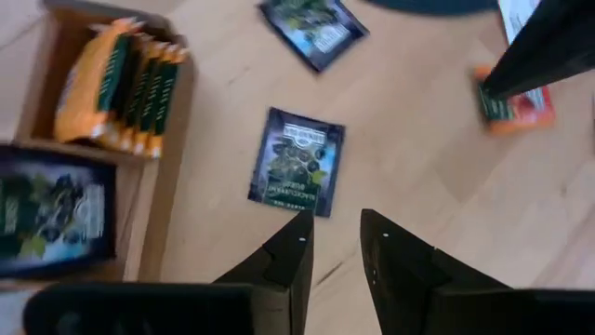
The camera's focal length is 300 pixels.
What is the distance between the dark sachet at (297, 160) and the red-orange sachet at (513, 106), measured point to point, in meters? About 0.207 m.
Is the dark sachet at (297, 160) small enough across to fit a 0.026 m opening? No.
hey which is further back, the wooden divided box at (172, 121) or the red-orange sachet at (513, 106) The red-orange sachet.
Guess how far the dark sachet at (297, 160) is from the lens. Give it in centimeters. About 23.6 cm.
